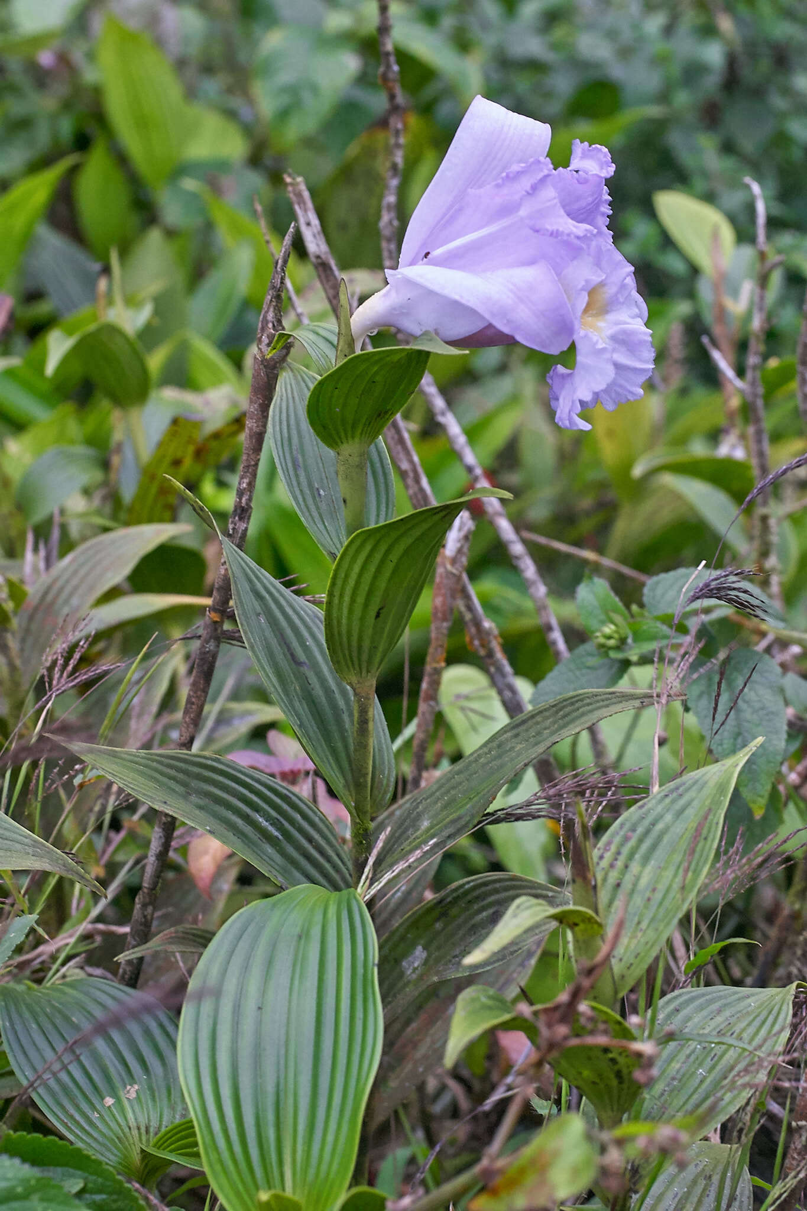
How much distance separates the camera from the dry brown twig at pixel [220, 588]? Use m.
Somewhere near 0.558 metres.

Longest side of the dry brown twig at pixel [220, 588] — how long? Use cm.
About 30.2 centimetres.

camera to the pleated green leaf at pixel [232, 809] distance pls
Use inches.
That's 20.6 inches.

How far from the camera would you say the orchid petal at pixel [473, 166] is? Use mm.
Roughly 480 millimetres.

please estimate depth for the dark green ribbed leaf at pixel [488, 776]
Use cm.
Somewhere near 51.7 centimetres.

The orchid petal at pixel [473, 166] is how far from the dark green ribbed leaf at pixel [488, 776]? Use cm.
roughly 21.3 centimetres

